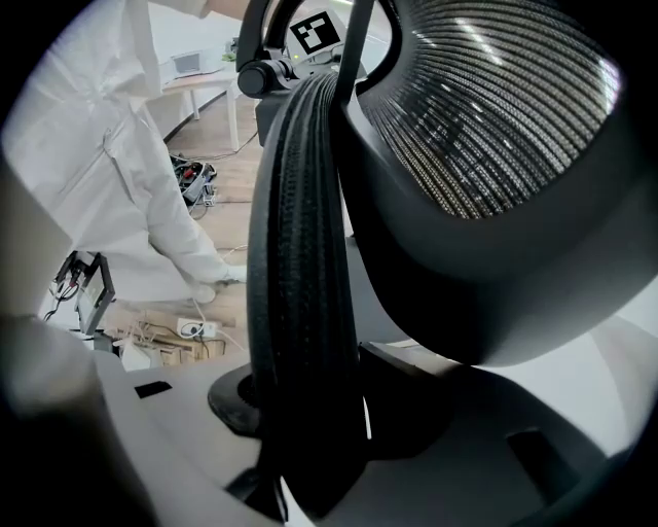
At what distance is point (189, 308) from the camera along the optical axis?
0.686 m

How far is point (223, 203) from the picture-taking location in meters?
0.958

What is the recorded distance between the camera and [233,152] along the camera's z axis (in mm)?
1139

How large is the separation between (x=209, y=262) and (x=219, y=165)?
1029 mm

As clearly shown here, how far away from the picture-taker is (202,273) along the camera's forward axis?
0.606 metres

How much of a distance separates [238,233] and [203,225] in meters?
0.263

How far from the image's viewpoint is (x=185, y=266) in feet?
1.759

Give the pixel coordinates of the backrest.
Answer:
(302, 277)

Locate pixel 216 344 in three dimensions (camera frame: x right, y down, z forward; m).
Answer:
(-0.570, 0.412, 0.621)

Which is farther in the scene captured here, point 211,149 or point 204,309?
point 211,149

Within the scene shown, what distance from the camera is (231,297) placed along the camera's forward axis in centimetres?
79.4

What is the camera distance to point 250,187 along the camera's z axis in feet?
3.497

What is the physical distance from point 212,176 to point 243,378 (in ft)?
4.740

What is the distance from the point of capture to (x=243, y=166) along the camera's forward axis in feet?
3.664

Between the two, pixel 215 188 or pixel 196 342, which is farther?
pixel 215 188

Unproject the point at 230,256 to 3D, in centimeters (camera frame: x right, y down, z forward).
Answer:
(-61.4, -3.2, 86.2)

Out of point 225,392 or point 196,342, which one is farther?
point 196,342

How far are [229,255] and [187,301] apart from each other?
0.372 meters
